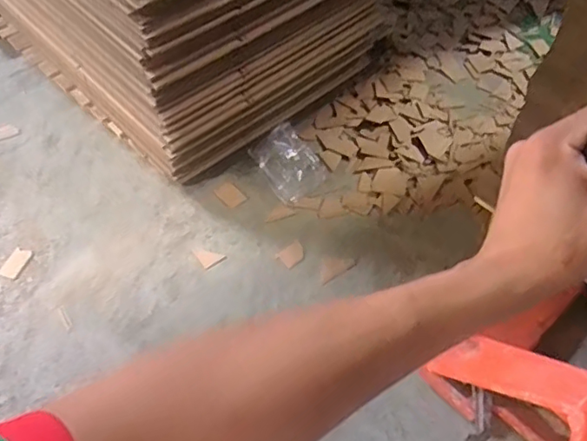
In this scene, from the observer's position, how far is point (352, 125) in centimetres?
203.6

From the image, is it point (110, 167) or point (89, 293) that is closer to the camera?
point (89, 293)

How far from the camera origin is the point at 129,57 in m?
1.37

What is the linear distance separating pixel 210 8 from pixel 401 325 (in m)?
1.23

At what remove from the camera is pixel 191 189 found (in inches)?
73.02

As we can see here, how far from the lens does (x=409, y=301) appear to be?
30.1 centimetres

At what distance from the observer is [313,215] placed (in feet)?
5.93

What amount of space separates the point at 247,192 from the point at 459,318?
1.61m

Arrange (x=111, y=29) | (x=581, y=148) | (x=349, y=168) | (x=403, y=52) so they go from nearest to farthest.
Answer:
(x=581, y=148) → (x=111, y=29) → (x=349, y=168) → (x=403, y=52)

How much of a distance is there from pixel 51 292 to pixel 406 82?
148.1 cm

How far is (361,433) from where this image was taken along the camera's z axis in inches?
53.15

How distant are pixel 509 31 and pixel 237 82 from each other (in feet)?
4.51

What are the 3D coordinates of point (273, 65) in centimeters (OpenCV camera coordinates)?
(-6.2, -47.1, 167.3)

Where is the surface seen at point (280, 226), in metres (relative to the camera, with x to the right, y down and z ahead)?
(-0.044, 0.018, 1.796)

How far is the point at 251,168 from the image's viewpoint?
6.285ft

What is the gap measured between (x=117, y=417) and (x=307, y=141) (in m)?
1.76

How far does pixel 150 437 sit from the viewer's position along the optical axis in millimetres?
249

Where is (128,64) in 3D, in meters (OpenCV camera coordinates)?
(-0.416, -0.394, 1.393)

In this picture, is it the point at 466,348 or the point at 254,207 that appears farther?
the point at 254,207

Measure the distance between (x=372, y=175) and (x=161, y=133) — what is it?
731 mm

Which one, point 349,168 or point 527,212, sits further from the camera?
point 349,168

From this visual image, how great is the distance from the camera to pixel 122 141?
2.04 m

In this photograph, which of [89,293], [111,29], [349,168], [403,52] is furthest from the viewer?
[403,52]
